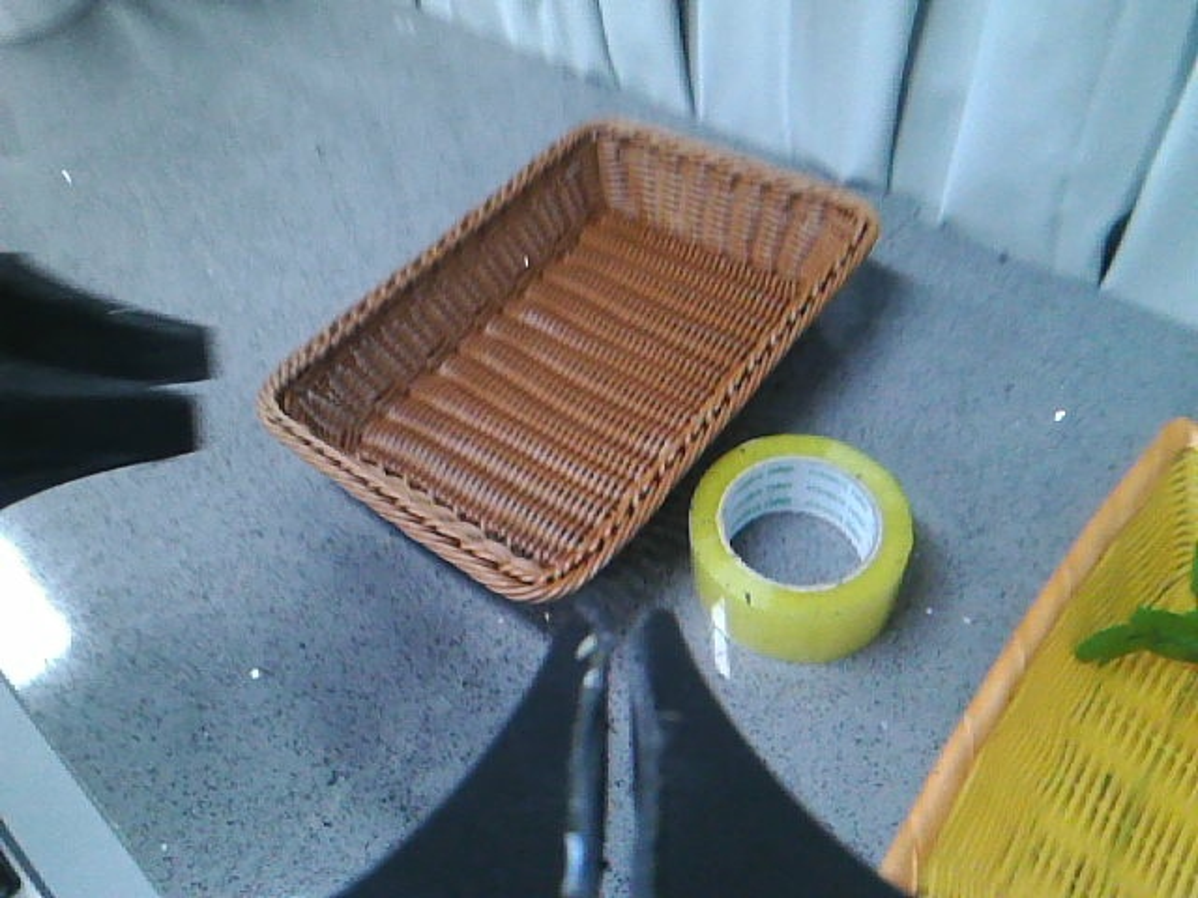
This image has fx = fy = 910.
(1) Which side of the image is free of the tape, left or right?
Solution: left
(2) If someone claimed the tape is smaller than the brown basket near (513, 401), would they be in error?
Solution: no
